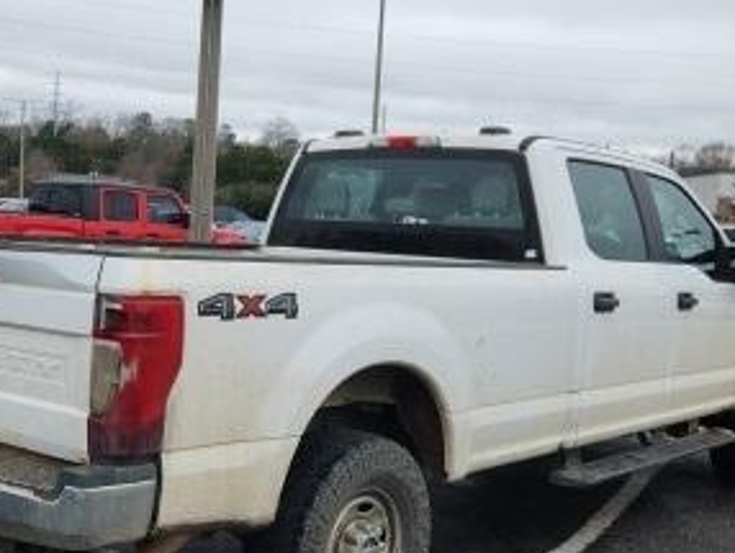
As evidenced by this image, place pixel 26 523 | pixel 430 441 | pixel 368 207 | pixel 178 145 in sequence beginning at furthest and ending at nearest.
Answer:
pixel 178 145
pixel 368 207
pixel 430 441
pixel 26 523

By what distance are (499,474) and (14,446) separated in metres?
4.23

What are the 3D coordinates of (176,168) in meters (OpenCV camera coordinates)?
(-11.79, -6.62, 69.53)

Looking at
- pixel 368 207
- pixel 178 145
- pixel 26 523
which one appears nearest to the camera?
pixel 26 523

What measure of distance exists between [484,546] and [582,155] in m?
1.95

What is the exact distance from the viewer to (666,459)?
5758mm

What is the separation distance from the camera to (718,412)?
6677 mm

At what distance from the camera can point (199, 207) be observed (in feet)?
34.9

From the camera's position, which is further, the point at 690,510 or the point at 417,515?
the point at 690,510

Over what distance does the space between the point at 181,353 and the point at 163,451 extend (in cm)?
29

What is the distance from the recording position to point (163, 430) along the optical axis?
3240 mm

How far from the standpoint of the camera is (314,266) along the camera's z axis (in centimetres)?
373

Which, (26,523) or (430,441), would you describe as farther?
(430,441)

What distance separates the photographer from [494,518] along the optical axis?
20.3ft

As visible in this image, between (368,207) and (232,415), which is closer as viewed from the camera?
(232,415)

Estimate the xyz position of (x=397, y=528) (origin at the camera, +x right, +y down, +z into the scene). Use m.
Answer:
(0.10, 0.92, 4.15)

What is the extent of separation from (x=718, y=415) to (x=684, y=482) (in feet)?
2.30

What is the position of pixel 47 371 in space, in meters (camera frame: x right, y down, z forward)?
(-0.94, 0.28, 3.28)

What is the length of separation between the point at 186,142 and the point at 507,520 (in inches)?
2905

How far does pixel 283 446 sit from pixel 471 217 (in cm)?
207

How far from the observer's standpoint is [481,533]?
5881 millimetres

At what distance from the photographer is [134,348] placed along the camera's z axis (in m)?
3.14

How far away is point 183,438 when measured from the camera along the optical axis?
130 inches
